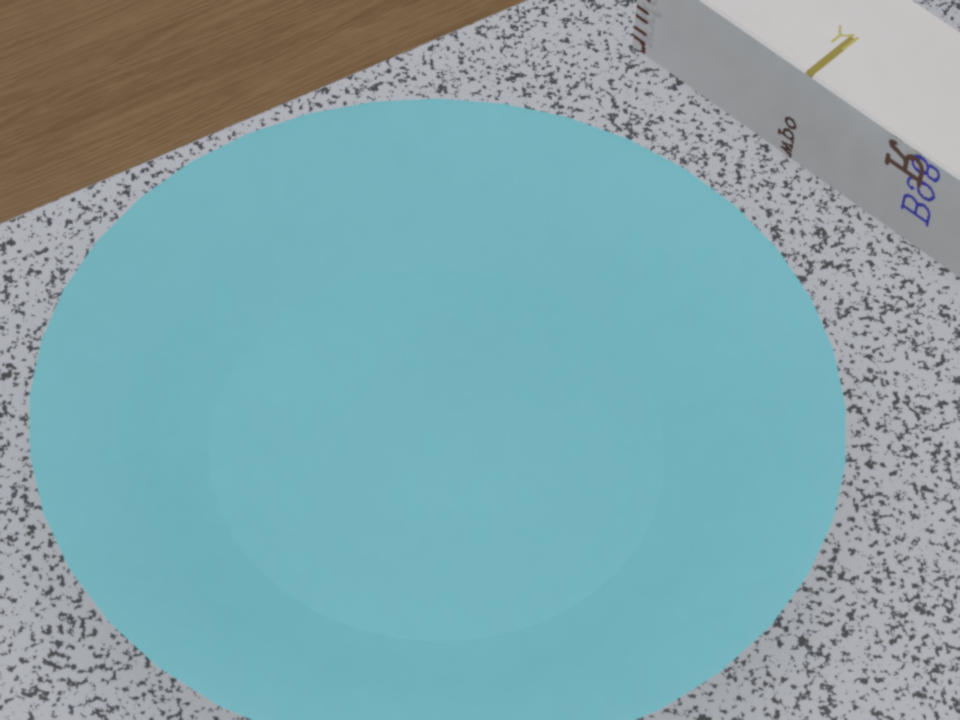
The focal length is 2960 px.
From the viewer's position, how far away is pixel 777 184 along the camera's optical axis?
0.812 metres

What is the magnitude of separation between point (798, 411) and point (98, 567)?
0.178 m

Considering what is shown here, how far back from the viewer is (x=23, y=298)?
2.556 feet

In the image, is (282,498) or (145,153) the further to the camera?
(145,153)

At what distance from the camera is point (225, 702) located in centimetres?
68.0

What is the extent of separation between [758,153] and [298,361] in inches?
5.78

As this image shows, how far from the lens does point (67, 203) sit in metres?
0.799

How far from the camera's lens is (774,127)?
814 mm

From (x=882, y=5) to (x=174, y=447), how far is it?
0.229 meters

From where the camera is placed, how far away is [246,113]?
177.2 cm

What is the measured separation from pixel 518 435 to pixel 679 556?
2.17 inches

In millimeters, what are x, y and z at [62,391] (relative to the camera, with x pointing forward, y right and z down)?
(735, -104, 8)

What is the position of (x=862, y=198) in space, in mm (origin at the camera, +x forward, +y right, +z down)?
(804, 104, -44)

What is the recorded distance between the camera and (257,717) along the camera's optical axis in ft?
2.224

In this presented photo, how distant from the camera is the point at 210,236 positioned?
0.774m

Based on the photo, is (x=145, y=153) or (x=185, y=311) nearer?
(x=185, y=311)

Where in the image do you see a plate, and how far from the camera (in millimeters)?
(437, 421), 754 millimeters

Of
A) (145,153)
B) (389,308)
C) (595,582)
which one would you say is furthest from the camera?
(145,153)
